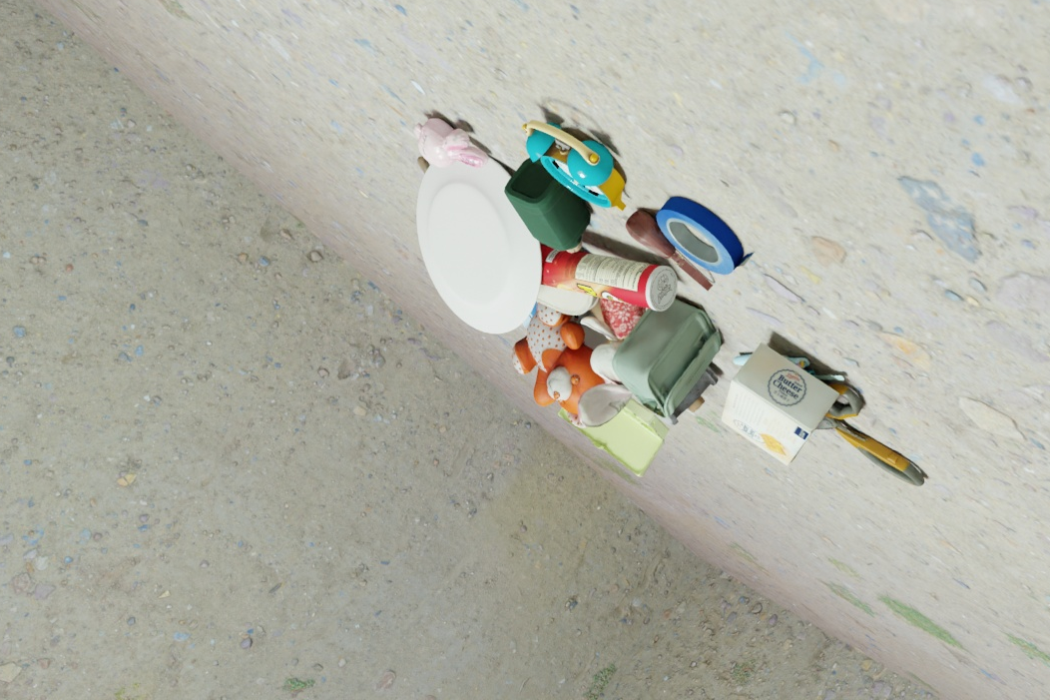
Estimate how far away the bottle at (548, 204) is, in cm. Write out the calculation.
Edges: (510, 178), (581, 239)
True size parallel to the image plane ≈ 10.6 cm
Size in the image = √((581 - 510)² + (239 - 178)²) = 94 px
Focal length ≈ 920 px
Depth = focal length · true size / size in the image = 920 · 10.6 / 94 = 103.7 cm
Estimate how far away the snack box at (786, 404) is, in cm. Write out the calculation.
Edges: (735, 374), (816, 429)
True size parallel to the image plane ≈ 11.5 cm
Size in the image = √((816 - 735)² + (429 - 374)²) = 98 px
Depth = focal length · true size / size in the image = 920 · 11.5 / 98 = 108.0 cm
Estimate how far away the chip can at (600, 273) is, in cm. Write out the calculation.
Edges: (542, 266), (676, 290)
True size parallel to the image plane ≈ 16.3 cm
Size in the image = √((676 - 542)² + (290 - 266)²) = 136 px
Depth = focal length · true size / size in the image = 920 · 16.3 / 136 = 110.3 cm
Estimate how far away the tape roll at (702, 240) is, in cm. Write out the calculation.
Edges: (664, 202), (736, 267)
True size parallel to the image plane ≈ 9.3 cm
Size in the image = √((736 - 664)² + (267 - 202)²) = 97 px
Depth = focal length · true size / size in the image = 920 · 9.3 / 97 = 88.2 cm
